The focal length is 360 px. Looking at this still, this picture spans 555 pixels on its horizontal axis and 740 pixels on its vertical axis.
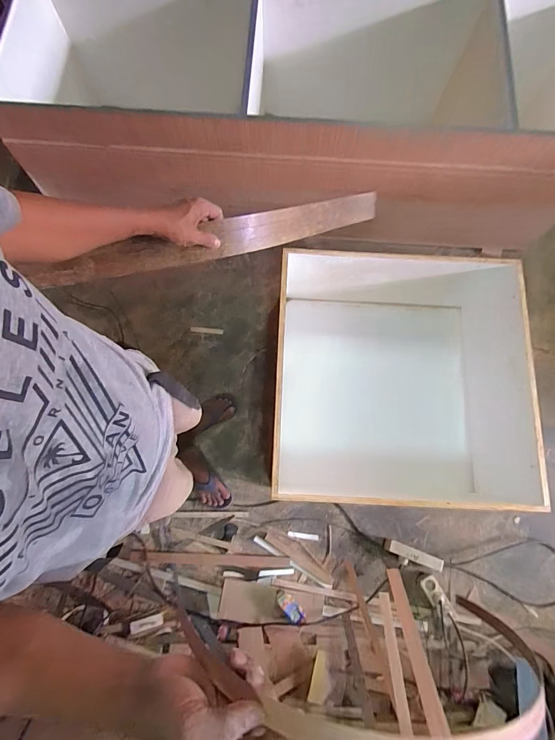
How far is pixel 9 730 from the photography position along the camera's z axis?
0.965 m

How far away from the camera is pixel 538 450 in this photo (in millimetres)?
1080

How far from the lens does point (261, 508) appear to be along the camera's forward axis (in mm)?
1372

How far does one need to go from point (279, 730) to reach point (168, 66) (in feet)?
6.962

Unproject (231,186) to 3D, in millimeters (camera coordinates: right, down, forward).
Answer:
(-172, -683, 1336)

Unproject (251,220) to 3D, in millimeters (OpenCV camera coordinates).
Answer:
(-49, -282, 677)

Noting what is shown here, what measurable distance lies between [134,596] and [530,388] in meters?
1.508

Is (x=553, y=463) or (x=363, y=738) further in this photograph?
(x=553, y=463)

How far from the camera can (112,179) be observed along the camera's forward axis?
134.2 centimetres

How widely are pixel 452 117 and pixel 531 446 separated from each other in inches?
63.52

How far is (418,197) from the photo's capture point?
136.1 centimetres

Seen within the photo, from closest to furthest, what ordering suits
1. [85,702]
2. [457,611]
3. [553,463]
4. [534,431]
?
[85,702] → [534,431] → [457,611] → [553,463]

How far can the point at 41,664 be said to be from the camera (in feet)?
1.117

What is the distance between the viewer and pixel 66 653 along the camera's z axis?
349 mm

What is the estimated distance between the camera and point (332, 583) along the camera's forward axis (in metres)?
1.298

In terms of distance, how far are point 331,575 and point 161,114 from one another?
65.27 inches

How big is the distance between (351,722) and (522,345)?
1.333 metres

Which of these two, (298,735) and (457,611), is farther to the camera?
(457,611)

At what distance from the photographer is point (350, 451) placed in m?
1.388

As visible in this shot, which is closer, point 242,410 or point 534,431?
point 534,431

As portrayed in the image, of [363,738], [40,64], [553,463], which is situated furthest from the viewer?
[40,64]

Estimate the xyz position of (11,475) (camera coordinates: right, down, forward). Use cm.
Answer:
(-18.5, 7.3, 24.9)

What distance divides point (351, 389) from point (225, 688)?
1.169 m
